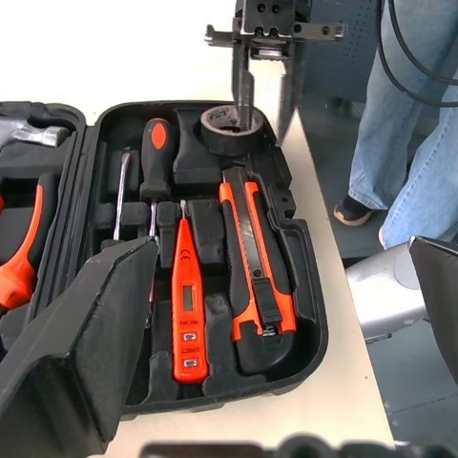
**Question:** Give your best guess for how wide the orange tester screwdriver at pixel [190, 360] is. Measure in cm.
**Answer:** 1.7 cm

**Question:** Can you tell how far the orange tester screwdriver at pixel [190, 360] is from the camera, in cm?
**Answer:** 19.2 cm

